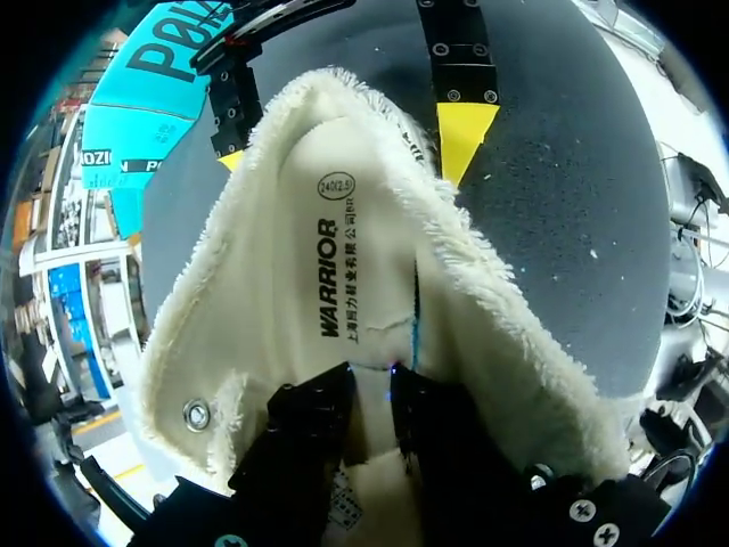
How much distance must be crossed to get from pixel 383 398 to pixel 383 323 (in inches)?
1.48

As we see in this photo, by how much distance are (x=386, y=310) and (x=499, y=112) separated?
104mm

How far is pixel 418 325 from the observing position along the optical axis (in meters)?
0.09

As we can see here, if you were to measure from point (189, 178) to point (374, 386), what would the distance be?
26.2 centimetres

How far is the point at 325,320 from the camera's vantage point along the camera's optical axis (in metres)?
0.10

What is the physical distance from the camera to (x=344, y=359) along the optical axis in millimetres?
109

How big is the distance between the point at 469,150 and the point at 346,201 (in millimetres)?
50

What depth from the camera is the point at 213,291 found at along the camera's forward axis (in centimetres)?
6.6

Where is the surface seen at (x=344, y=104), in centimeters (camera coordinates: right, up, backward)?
(-1.0, 6.3, -6.9)

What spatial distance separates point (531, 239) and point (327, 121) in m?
0.10

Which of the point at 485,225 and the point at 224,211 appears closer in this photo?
the point at 224,211

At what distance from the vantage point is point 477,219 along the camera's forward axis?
0.302 feet

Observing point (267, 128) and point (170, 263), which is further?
point (170, 263)

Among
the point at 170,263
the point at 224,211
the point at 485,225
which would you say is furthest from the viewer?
the point at 170,263

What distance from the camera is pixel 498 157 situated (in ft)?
0.28

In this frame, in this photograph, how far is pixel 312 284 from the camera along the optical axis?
101mm

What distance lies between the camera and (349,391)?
93 millimetres

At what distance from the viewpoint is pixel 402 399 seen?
0.260 ft

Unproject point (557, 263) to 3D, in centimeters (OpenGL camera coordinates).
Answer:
(7.9, 0.7, -8.0)

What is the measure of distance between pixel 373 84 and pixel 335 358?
145mm

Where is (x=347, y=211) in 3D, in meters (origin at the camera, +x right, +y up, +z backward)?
(-0.009, 0.027, -0.091)

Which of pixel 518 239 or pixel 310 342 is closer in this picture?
pixel 518 239

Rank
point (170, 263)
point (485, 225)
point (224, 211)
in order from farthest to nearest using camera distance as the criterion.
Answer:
point (170, 263) → point (485, 225) → point (224, 211)
